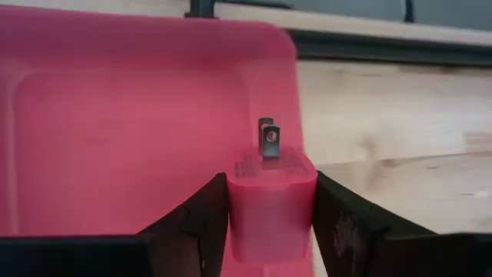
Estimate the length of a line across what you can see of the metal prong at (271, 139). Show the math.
Actual span ≈ 1.4 cm
Edge pixels: (271, 125), (271, 158)
Apparent span = 158 - 125 = 33 px
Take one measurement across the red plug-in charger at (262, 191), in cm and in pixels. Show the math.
Actual span ≈ 3.0 cm
Edge pixels: (229, 194), (314, 187)
Apparent span = sqrt((314 - 229)^2 + (194 - 187)^2) = 85 px
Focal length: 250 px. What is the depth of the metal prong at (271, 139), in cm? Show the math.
Distance from the camera = focal length * actual span / apparent span = 250 * 1.4 / 33 = 10.6 cm
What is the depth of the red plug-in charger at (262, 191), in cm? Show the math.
Distance from the camera = focal length * actual span / apparent span = 250 * 3.0 / 85 = 8.8 cm
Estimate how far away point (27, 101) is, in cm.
15.7
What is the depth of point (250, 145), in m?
0.202
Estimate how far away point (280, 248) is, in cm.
9.3
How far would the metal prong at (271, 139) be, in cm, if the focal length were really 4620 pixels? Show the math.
Distance from the camera = focal length * actual span / apparent span = 4620 * 1.4 / 33 = 196.0 cm
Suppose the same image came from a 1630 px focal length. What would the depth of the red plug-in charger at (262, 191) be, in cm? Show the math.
Distance from the camera = focal length * actual span / apparent span = 1630 * 3.0 / 85 = 57.5 cm
